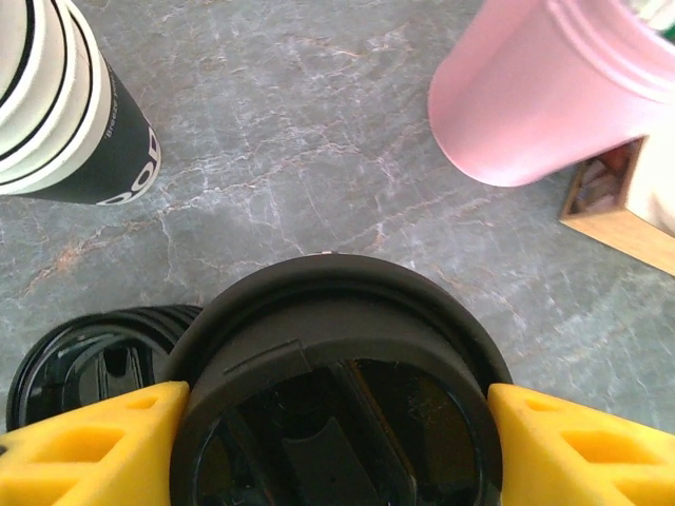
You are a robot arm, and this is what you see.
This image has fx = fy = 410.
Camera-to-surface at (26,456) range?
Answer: 63 mm
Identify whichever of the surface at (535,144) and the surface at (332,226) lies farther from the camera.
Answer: The surface at (332,226)
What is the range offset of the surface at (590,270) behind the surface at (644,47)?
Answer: 157 mm
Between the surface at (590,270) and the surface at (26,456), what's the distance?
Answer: 313 mm
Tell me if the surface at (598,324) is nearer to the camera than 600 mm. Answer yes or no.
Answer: Yes
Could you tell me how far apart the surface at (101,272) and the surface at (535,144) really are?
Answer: 261 mm
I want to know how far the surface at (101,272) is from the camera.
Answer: 255 mm
